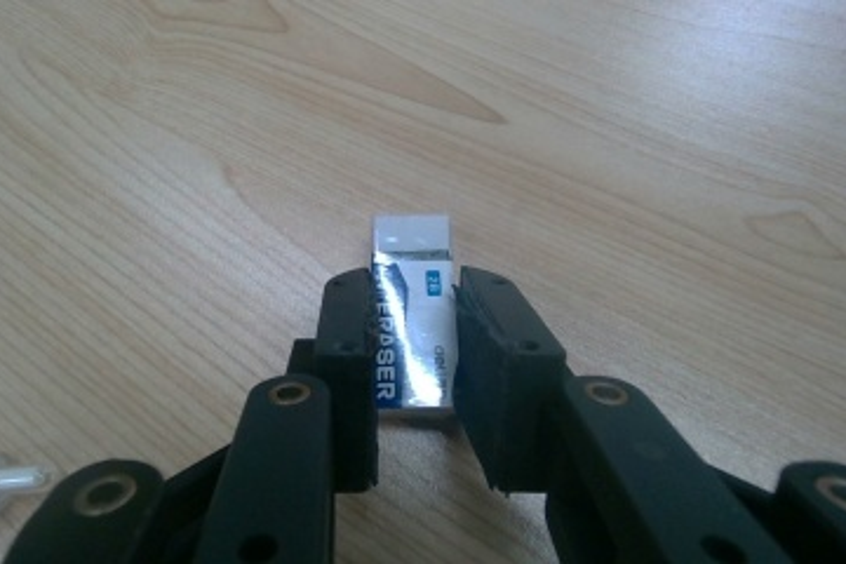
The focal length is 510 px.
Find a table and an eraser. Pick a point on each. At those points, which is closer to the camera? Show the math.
Table: pixel (106, 177), depth ≈ 13.6 cm
Eraser: pixel (412, 330), depth ≈ 9.2 cm
Depths: 9.2 < 13.6
Answer: eraser
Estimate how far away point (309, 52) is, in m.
0.15
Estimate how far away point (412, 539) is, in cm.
9.8
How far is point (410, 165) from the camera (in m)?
0.13
